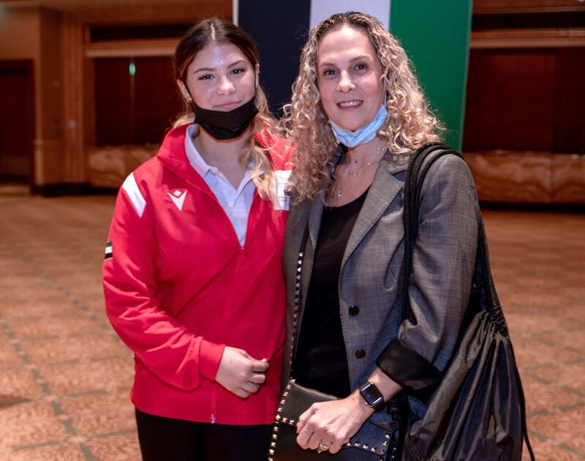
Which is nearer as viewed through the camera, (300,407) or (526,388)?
(300,407)

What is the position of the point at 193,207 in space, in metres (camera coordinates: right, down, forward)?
(-0.27, -0.06, 1.81)

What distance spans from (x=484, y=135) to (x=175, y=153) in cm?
1219

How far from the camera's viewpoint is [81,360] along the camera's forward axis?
4.46 m

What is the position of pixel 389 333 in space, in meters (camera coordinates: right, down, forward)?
(0.23, 0.24, 1.58)

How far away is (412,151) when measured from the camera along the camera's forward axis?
158 cm

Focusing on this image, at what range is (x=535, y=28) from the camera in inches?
492

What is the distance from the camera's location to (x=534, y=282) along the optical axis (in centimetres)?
694

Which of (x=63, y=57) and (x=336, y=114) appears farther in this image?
(x=63, y=57)

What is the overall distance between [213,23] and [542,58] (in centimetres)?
1227

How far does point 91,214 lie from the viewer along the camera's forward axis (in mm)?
12117

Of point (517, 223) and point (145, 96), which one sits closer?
point (517, 223)

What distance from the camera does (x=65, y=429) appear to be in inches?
135

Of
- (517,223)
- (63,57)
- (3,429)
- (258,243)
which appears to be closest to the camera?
(258,243)

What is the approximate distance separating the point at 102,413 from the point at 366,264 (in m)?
2.61

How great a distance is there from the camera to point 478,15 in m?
12.8

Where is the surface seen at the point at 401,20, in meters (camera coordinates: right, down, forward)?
(0.38, -0.73, 2.31)

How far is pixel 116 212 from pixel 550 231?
32.0 ft

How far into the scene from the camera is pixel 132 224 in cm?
177

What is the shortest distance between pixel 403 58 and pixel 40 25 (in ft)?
48.8

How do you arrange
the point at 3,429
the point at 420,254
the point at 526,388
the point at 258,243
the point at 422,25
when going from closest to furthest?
the point at 420,254 < the point at 258,243 < the point at 422,25 < the point at 3,429 < the point at 526,388

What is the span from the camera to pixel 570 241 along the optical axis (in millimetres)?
9516

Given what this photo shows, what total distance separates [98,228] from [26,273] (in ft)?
10.7
